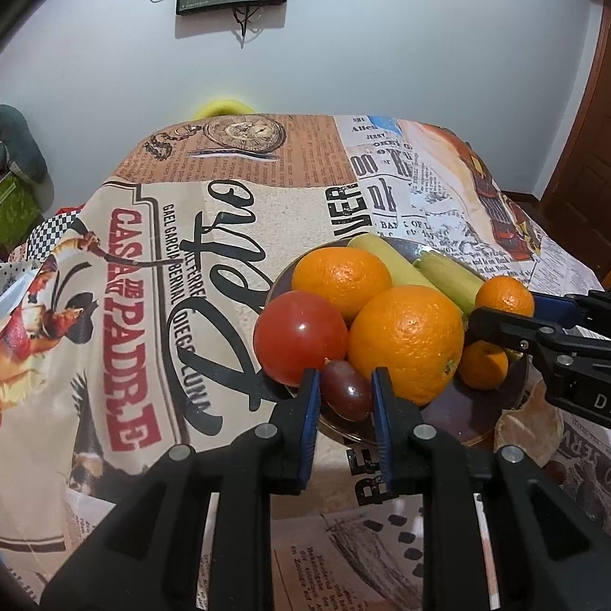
Q: With columns numbered from the left edge, is the column shift that would bring the cloth-covered worktop located at (160, 292) to the centre negative or positive?
A: positive
Q: When painting this scene from back to front, would the tomato located at (300, 336) be painted after the cloth-covered worktop located at (160, 292)?
A: yes
Q: Suppose the cloth-covered worktop located at (160, 292) and the dark grape located at (346, 389) switched positions. On which side of the cloth-covered worktop located at (160, 292) would the dark grape located at (346, 389) then be, left or right?
A: left
Q: Suppose a depth sensor read the tomato located at (300, 336) as exactly as far away as the cloth-covered worktop located at (160, 292), and the reading for the cloth-covered worktop located at (160, 292) was accurate. Was the reading for the tomato located at (300, 336) too high or too low?
A: too high
